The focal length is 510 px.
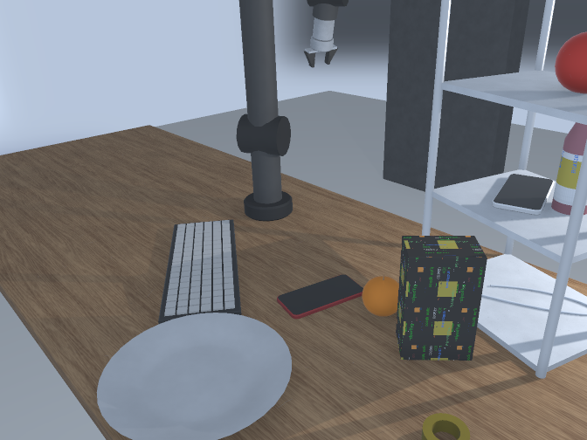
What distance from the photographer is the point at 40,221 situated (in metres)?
1.20

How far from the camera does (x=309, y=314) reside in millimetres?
821

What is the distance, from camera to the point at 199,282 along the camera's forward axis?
89.5 centimetres

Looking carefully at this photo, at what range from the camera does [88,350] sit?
30.12 inches

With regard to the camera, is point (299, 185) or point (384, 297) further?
point (299, 185)

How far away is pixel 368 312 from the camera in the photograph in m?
0.82

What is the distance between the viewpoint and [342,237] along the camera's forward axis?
3.514 ft

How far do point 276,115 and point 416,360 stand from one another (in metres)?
0.60

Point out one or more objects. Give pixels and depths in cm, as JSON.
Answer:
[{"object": "keyboard", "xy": [201, 271], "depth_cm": 93.6}, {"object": "phone", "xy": [523, 194], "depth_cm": 76.6}, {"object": "box", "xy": [439, 297], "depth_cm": 66.8}]

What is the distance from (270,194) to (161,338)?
1.565 feet

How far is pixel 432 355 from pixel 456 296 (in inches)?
4.05

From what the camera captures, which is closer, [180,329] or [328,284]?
[180,329]

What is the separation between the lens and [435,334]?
27.33 inches

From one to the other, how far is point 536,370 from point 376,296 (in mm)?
244

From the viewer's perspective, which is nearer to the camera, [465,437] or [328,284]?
[465,437]

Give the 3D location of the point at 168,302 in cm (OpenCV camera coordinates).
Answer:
(-20.6, 13.6, 84.2)

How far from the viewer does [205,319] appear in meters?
0.79

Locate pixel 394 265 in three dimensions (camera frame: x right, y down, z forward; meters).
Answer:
(0.192, 0.087, 0.955)
